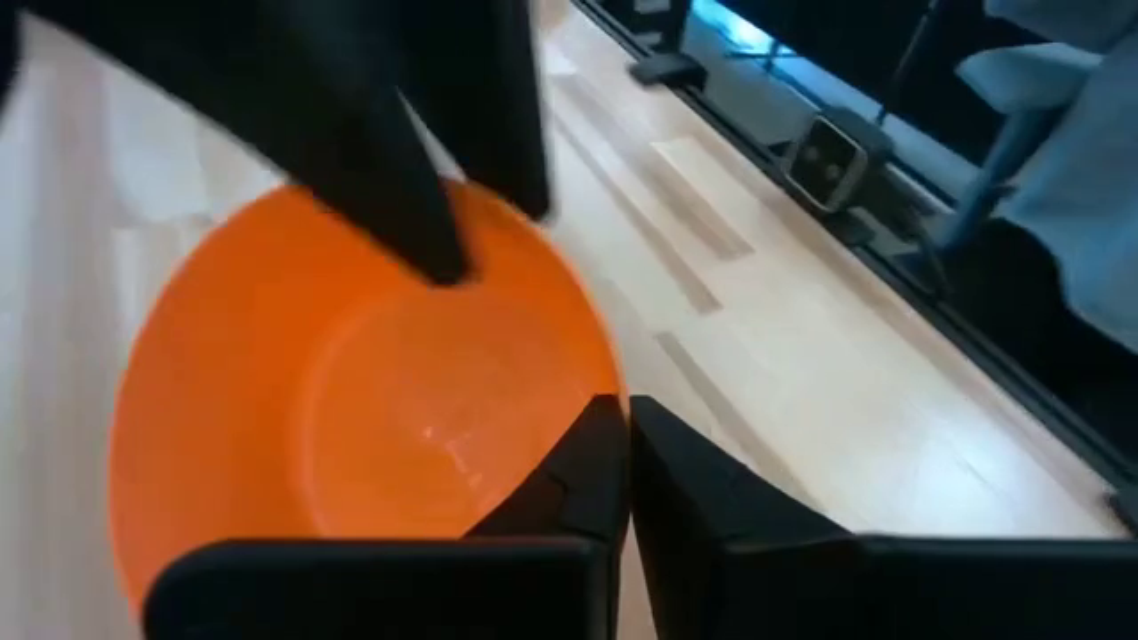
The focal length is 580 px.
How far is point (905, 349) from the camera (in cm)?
29.2
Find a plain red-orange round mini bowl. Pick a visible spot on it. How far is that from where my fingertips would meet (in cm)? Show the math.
Where the fingertips would meet: pixel (626, 426), depth ≈ 11.0 cm
Plain red-orange round mini bowl: pixel (349, 397), depth ≈ 14.7 cm
Ahead = object depth − fingertip depth = 14.7 − 11.0 = 3.7 cm
Right of the fingertips ≈ -6.7 cm
Down from the fingertips ≈ -0.1 cm
Distance = √(ahead² + right² + down²) = √(3.7² + (-6.7)² + (-0.1)²) = 7.7 cm
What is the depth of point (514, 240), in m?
0.122
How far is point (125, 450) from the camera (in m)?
0.113
